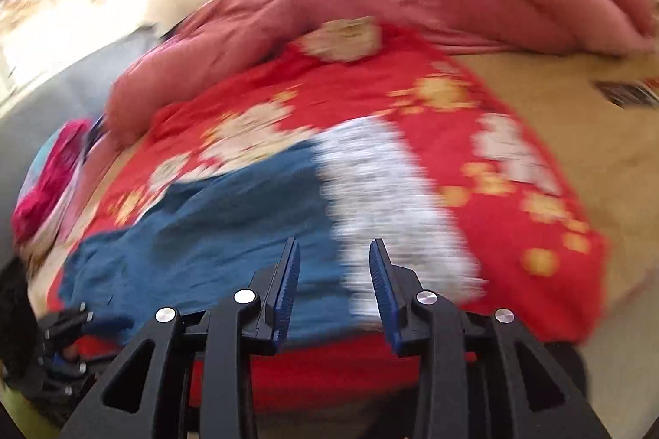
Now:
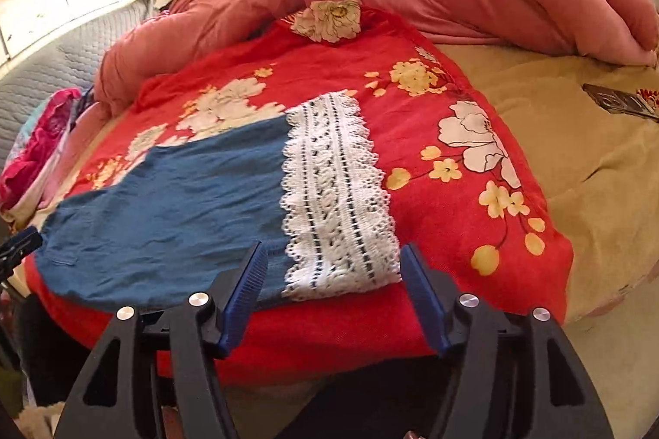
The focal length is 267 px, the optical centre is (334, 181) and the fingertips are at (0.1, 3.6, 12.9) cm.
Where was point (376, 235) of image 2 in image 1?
[439, 251]
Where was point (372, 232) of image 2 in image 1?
[434, 249]
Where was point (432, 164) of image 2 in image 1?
[476, 179]
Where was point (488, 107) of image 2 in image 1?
[517, 117]
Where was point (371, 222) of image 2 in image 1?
[432, 240]
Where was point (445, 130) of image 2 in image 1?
[482, 144]
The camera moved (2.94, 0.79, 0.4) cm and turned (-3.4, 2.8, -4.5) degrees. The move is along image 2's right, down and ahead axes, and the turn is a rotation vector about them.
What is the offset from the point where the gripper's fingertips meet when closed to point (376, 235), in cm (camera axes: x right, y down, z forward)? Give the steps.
Same point in image 1: (439, 251)
Lens distortion: too large to triangulate
Depth ≈ 14.4 cm
Right of the camera ≈ 2.4 cm
Down from the camera ≈ 3.0 cm
From the fingertips = (right, down, depth) - fingertips = (2.4, 3.0, 14.4) - (0.1, 3.6, 12.9) = (2.3, -0.6, 1.5) cm
Between the fingers? no
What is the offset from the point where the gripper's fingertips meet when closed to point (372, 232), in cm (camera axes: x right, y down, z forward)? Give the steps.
Same point in image 1: (434, 249)
Lens distortion: too large to triangulate
Depth ≈ 14.6 cm
Right of the camera = (x - centre x) × depth / focal length = (372 - 334) × 14.6 / 267 = 2.1 cm
Down from the camera = (y - centre y) × depth / focal length = (232 - 181) × 14.6 / 267 = 2.8 cm
From the fingertips = (right, down, depth) - fingertips = (2.1, 2.8, 14.6) - (0.1, 3.6, 12.9) = (2.0, -0.8, 1.7) cm
Between the fingers? no
